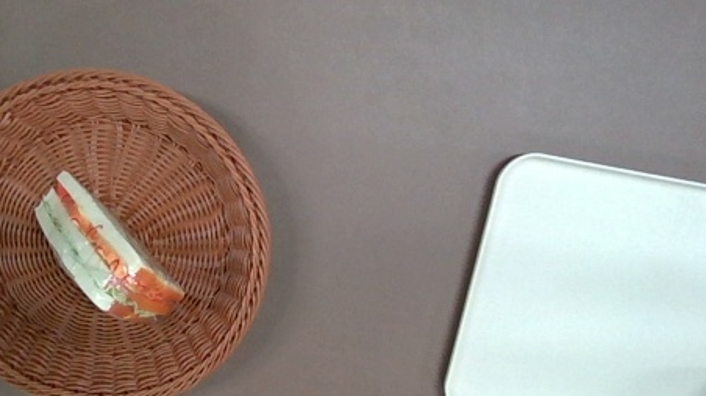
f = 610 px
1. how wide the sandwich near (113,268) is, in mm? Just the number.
54
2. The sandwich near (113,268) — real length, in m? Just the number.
0.137
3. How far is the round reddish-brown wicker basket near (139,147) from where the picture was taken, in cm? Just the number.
53.0
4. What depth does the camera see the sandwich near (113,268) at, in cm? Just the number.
44.5
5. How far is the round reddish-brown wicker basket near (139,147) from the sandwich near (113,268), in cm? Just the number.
13.5
